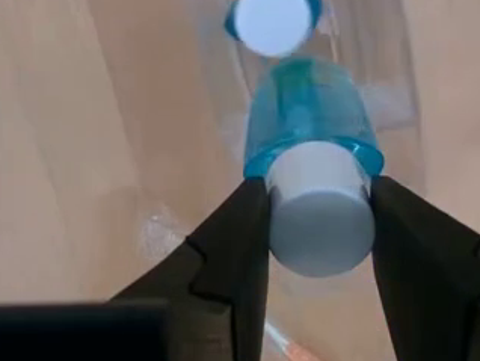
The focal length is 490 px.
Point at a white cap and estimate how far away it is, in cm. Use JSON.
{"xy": [320, 230], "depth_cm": 9.6}
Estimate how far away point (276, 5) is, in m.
0.14
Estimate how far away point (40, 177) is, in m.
0.26
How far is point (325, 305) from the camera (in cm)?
27.1
